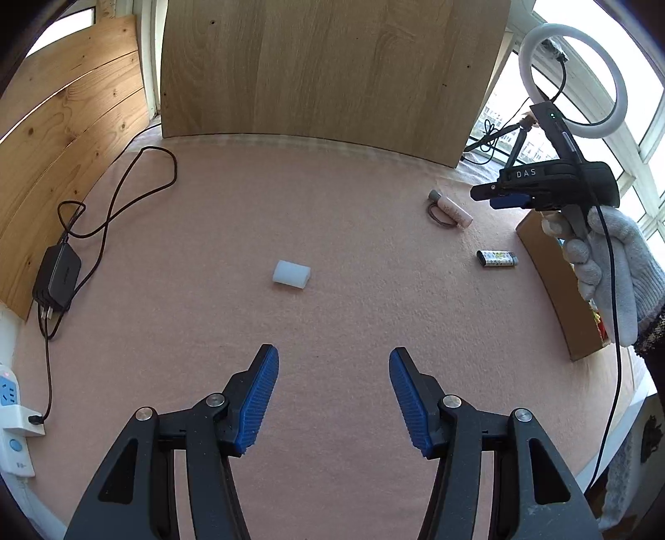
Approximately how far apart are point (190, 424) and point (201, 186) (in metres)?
0.291

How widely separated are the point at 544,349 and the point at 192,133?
0.626 meters

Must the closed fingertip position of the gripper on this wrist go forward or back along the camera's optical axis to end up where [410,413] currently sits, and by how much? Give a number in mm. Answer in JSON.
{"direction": "back", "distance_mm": 50}

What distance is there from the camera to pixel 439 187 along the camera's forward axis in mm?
363

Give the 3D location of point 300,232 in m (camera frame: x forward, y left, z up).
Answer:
(0.259, 0.034, 0.052)

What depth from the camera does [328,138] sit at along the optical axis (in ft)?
1.226

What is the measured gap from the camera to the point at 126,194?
0.243m

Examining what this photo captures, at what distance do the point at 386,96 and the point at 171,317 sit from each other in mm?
416

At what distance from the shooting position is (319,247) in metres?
0.252

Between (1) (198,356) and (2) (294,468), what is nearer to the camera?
(2) (294,468)

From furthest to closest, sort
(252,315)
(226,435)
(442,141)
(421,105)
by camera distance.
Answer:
1. (442,141)
2. (421,105)
3. (252,315)
4. (226,435)

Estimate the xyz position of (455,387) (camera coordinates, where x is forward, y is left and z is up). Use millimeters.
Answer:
(201, -111, -96)

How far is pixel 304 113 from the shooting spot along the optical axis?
337mm

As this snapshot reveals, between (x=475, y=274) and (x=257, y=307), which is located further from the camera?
(x=475, y=274)

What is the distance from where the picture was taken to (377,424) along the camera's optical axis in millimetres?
175

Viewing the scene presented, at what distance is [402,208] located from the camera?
1.024 ft

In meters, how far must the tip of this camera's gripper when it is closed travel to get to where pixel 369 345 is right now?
0.086

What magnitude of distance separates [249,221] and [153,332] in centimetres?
14.8

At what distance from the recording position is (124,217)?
0.225m

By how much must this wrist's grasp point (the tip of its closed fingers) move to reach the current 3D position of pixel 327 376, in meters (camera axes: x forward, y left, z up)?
(0.059, 0.005, -0.038)

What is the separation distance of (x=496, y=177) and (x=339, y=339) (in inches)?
20.92

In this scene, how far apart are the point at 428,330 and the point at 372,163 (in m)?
0.264

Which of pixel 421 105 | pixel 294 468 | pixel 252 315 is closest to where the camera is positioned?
pixel 294 468

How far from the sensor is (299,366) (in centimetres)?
18.9

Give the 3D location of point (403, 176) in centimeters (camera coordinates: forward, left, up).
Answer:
(35.7, -10.6, 16.3)

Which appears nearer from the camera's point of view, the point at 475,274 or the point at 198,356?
the point at 198,356

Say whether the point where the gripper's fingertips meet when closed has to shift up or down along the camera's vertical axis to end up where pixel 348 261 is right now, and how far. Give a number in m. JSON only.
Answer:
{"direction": "up", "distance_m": 0.055}
